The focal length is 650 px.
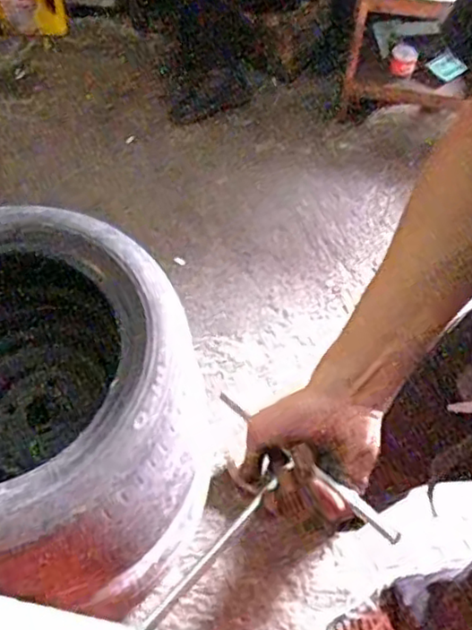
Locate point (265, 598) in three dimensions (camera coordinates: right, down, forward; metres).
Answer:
(0.052, 0.505, 1.274)

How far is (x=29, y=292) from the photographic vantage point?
1103 millimetres

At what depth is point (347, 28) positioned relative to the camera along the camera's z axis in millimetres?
1711

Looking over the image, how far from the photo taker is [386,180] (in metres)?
1.721

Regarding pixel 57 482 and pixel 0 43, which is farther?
pixel 0 43

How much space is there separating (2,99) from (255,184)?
0.786 m

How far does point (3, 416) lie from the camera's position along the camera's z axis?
1.144 metres

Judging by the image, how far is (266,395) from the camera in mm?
1511

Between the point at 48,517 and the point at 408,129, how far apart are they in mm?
1497

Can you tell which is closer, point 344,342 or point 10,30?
point 344,342

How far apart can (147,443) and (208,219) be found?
0.973 m

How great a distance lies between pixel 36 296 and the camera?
1.109 meters

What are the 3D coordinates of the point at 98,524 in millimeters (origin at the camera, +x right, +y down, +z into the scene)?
(-177, 261, 871)

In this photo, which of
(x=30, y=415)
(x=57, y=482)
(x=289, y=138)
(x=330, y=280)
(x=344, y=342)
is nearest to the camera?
(x=344, y=342)

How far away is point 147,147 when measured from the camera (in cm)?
178.9

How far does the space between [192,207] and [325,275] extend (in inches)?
16.30

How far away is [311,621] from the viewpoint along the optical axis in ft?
4.081

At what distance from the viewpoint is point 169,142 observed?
179.0cm

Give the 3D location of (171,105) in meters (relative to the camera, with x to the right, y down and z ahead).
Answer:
(-0.182, -0.594, 1.766)

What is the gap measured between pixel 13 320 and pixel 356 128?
45.17 inches

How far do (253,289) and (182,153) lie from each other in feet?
1.543

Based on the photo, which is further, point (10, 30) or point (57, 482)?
point (10, 30)

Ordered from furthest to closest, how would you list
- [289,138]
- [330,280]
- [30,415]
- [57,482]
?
[289,138] > [330,280] > [30,415] > [57,482]
